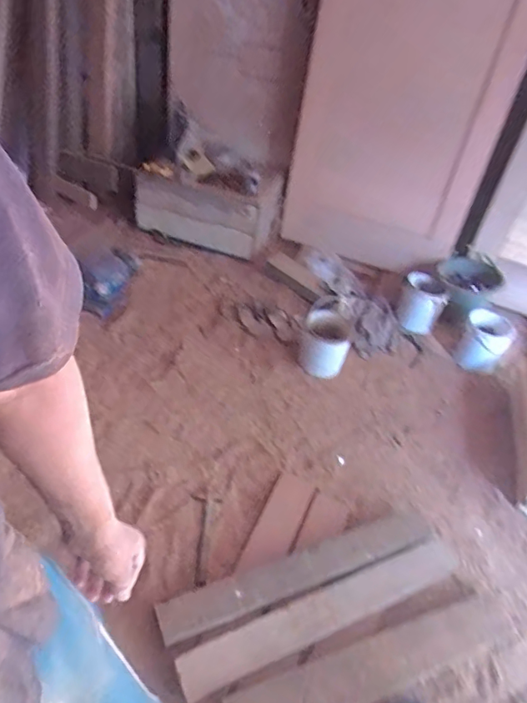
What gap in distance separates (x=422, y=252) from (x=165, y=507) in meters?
1.747

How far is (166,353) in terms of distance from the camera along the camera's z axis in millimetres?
1769

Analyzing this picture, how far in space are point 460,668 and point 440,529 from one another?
35.9 cm

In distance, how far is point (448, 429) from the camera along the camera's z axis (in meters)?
1.642

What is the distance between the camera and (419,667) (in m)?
1.074

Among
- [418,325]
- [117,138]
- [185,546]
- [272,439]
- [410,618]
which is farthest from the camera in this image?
[117,138]

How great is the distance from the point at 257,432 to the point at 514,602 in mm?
836

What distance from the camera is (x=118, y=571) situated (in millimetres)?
563

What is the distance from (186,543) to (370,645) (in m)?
0.512

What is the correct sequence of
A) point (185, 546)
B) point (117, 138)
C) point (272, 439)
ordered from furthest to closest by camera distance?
point (117, 138)
point (272, 439)
point (185, 546)

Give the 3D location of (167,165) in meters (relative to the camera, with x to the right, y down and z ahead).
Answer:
(-0.401, -0.774, 2.090)

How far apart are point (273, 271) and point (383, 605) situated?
1.431 m

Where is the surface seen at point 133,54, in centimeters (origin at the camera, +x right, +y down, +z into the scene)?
(-52.7, -119.8, 203.3)

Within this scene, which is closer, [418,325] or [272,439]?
[272,439]

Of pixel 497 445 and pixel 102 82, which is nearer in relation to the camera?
pixel 497 445

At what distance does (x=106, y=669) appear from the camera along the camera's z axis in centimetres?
54.8

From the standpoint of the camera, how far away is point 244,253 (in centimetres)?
218.4

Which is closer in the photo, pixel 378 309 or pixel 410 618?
pixel 410 618

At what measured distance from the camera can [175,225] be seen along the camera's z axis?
87.20 inches

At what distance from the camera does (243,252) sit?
217.6 cm

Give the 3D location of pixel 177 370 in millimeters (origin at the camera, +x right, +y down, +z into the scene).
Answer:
(-300, 66, 1733)

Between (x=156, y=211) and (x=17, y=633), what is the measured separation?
6.645 ft

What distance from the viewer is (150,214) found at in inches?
87.85
